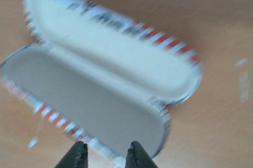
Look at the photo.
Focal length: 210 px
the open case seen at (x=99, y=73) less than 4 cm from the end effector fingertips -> no
